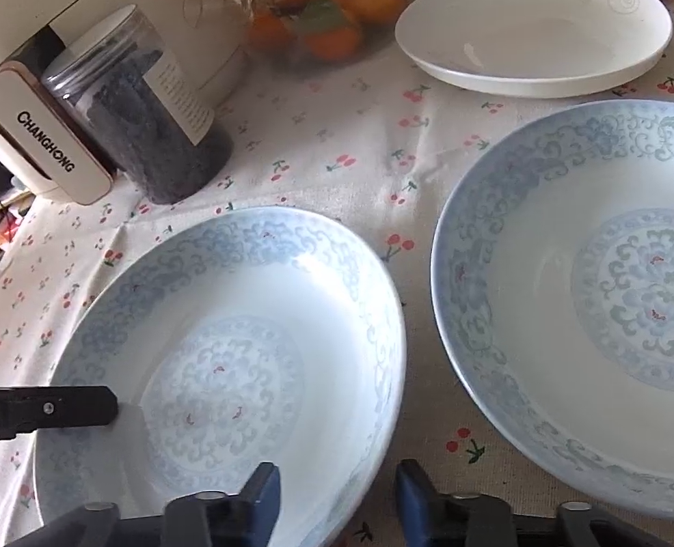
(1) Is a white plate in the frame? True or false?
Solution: True
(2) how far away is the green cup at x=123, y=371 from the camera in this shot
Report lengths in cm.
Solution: I can't spot any green cup.
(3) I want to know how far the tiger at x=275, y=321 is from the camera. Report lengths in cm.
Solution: This image doesn't seem to have a tiger in it.
